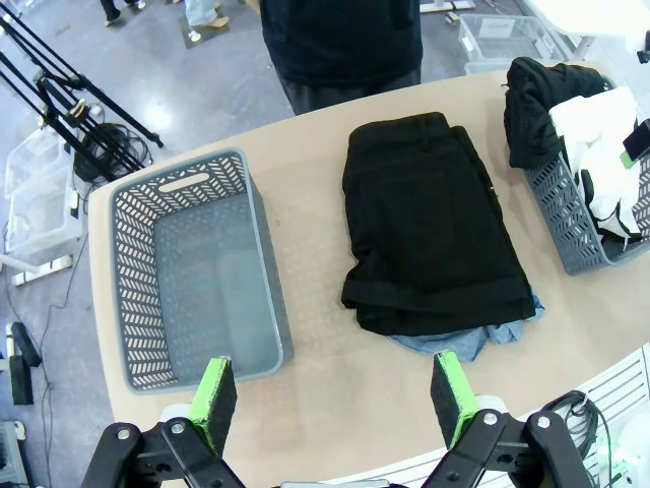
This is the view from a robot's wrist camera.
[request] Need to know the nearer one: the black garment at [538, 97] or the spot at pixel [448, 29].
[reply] The black garment at [538, 97]
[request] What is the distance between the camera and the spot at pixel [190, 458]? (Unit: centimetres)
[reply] 7.7cm
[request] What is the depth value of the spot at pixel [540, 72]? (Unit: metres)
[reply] 0.445m
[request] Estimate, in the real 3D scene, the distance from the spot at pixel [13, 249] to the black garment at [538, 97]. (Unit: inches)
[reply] 87.9in
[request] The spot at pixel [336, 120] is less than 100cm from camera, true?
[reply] Yes
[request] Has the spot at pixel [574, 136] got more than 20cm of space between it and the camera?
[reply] Yes
